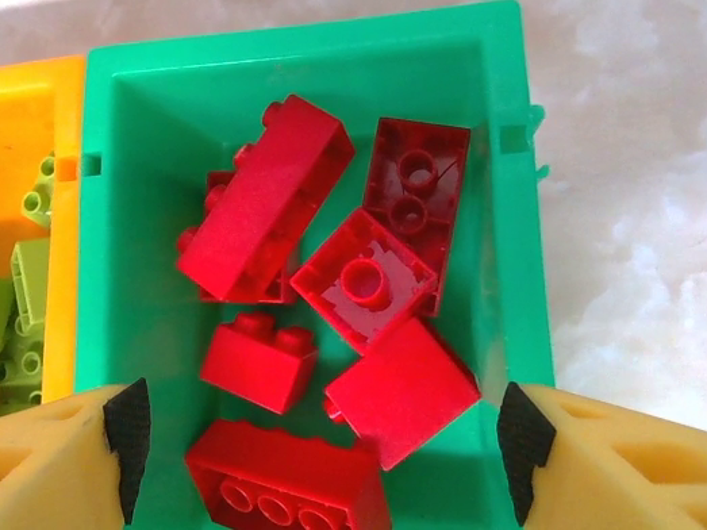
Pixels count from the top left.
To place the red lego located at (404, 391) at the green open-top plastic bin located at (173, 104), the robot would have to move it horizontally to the left in the image.
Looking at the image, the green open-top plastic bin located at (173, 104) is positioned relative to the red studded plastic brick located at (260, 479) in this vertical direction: up.
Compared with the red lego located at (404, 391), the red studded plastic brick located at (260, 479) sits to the left in the photo.
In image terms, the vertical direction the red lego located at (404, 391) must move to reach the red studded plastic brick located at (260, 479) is down.
